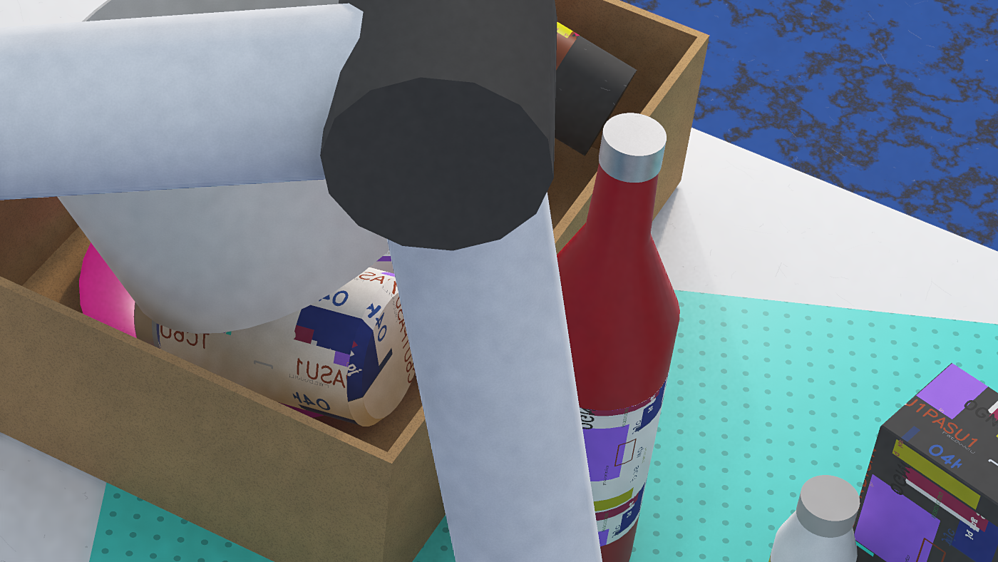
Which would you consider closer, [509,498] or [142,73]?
[142,73]

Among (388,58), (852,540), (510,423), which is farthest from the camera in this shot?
(852,540)

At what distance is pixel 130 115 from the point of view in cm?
88.1

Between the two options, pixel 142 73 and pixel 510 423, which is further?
pixel 510 423

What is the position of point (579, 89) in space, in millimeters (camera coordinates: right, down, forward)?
(48, -112, 1488)

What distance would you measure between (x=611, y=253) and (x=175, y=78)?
382 millimetres

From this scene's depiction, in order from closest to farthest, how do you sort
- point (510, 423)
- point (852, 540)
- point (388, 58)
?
point (388, 58), point (510, 423), point (852, 540)

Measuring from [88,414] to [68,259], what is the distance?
0.173m

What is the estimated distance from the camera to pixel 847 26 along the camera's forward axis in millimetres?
3033

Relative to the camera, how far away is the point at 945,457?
4.117ft

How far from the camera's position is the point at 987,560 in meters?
1.262

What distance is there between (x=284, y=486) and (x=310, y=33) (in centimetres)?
48.2

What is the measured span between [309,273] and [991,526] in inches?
14.35

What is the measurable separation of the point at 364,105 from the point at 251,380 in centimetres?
55.1

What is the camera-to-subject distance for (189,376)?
1301 mm

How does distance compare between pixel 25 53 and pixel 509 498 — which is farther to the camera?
pixel 509 498

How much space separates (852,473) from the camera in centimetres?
145.2

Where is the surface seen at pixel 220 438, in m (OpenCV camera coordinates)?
(-0.145, 0.082, 1.322)

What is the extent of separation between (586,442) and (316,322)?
17.1 centimetres

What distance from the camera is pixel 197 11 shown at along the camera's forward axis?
1.413 m

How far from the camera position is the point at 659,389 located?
127.9cm

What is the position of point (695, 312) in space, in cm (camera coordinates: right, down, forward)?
(11.9, 1.9, 153.3)

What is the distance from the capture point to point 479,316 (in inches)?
37.09
